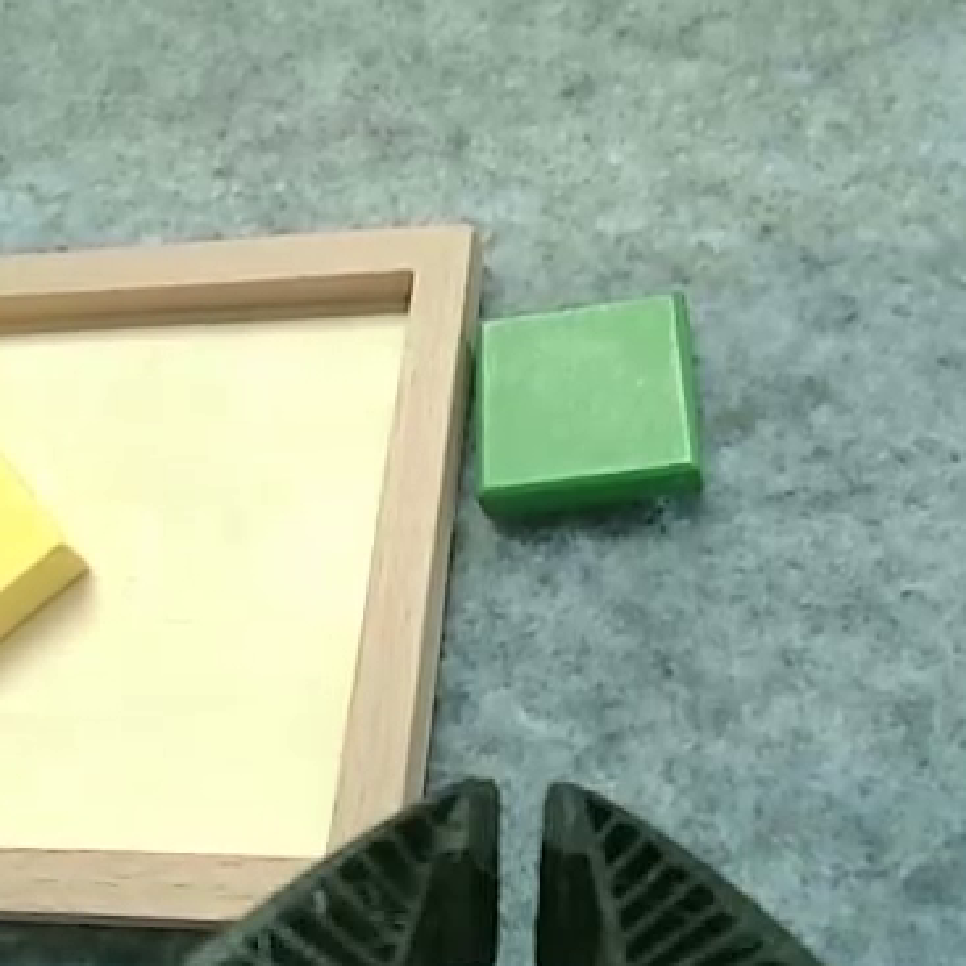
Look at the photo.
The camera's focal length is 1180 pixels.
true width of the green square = 0.034 meters
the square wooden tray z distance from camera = 0.207 meters
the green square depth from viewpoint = 0.188 meters
